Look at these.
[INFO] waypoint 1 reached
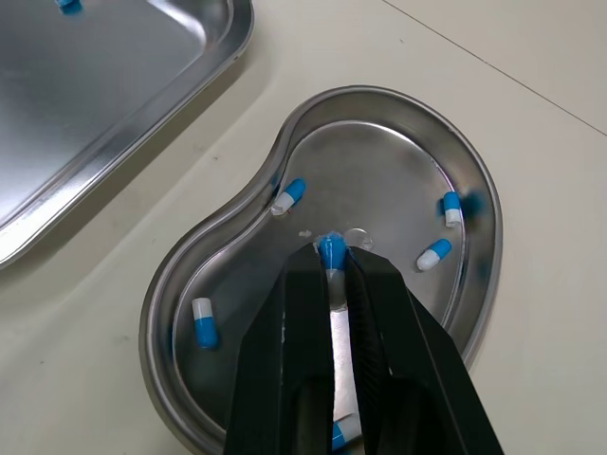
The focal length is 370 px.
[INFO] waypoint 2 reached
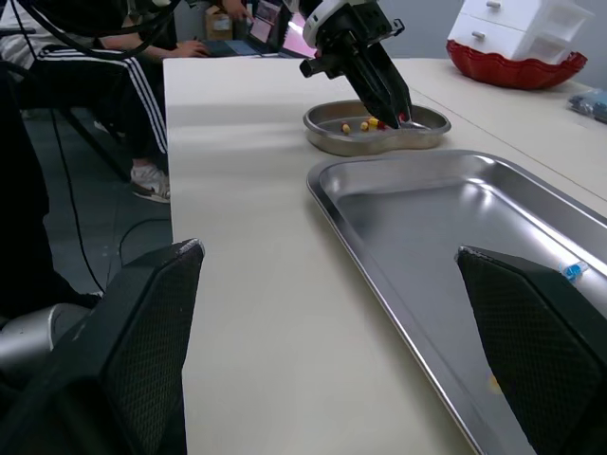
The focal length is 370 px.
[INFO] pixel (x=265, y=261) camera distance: 26.0 cm
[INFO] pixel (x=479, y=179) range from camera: 36.7 cm
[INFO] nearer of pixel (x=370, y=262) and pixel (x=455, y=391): pixel (x=455, y=391)
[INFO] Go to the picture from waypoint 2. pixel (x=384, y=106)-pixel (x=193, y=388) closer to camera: pixel (x=193, y=388)
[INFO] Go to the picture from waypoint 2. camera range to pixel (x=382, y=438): 16.7 cm
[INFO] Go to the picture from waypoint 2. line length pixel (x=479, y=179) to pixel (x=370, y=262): 20.6 cm
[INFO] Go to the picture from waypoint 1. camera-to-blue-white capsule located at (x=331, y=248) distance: 10.3 cm
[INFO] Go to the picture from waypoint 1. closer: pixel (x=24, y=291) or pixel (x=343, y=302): pixel (x=343, y=302)
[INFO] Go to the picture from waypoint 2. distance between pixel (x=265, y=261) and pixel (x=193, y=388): 10.0 cm
